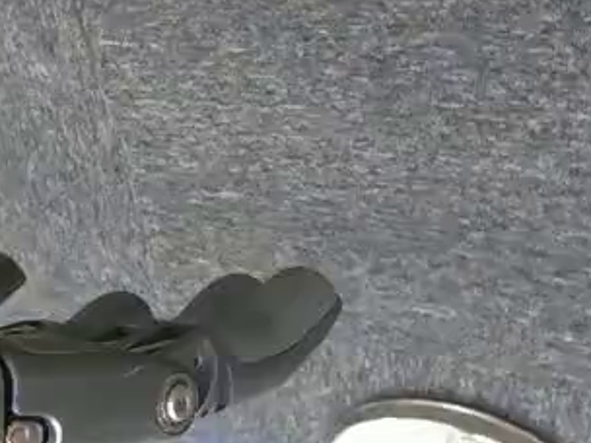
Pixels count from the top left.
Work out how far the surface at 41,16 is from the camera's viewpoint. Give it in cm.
Roughly 83 cm.
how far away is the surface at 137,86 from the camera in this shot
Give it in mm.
That's 854 mm.
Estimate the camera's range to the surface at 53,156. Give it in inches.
Roughly 38 in from the viewpoint.
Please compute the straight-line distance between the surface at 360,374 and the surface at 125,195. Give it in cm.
I get 34 cm.
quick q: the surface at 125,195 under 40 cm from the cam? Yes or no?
no
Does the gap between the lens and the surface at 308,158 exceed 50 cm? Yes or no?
yes
